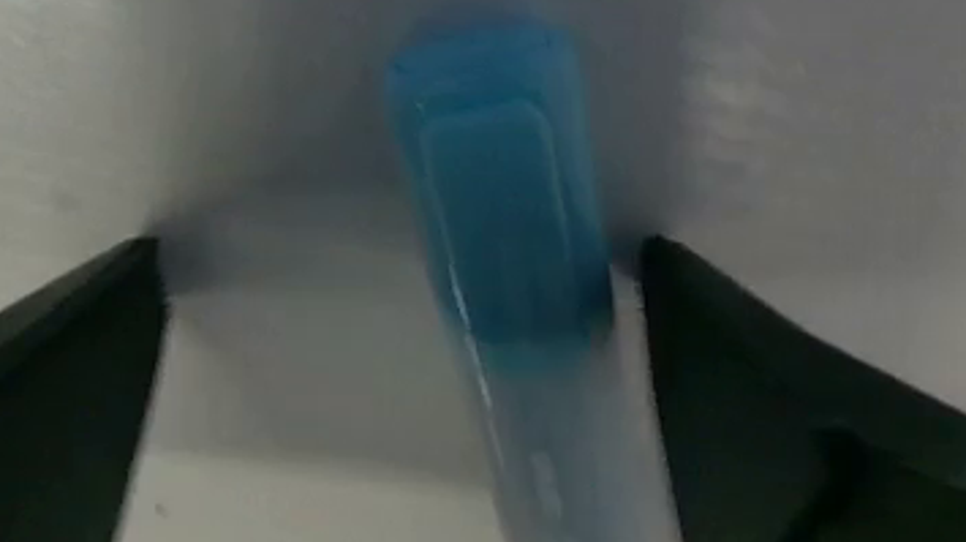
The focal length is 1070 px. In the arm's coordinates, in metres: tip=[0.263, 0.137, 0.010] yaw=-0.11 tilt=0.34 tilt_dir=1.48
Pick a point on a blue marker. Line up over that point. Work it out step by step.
Blue marker: at (512, 300)
Spot straight below the gripper: (398, 262)
Offset right in the image ≈ 0.014 m
Offset up in the image ≈ 0.008 m, ignoring height (the point only appears below the landing spot because of the viewpoint)
Image right, in the arm's axes = (cos(yaw), sin(yaw)) = (cos(-0.11), sin(-0.11)) = (0.994, -0.110)
Image up, in the arm's axes = (-sin(yaw), cos(yaw)) = (0.110, 0.994)
Move = offset right · image right + offset up · image up = 0.014 · (0.994, -0.110) + 0.008 · (0.110, 0.994) = (0.015, 0.006) m
Goal = tip + move = (0.263, 0.137) + (0.015, 0.006) = (0.278, 0.143) m
Length of the move = √(0.015² + 0.006²) = 0.016 m
Lined up to begin with (within 0.02 m)? 0.016 < 0.02, so yes
